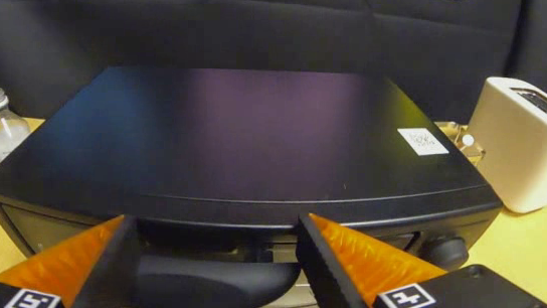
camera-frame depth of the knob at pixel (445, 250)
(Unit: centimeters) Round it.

18 cm

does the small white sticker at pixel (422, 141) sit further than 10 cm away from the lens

Yes

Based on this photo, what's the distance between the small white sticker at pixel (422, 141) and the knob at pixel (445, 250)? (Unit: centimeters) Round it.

9 cm

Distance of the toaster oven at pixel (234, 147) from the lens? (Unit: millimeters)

206 mm

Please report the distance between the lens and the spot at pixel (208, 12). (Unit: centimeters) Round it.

56 cm

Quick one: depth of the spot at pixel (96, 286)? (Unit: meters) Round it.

0.09 m

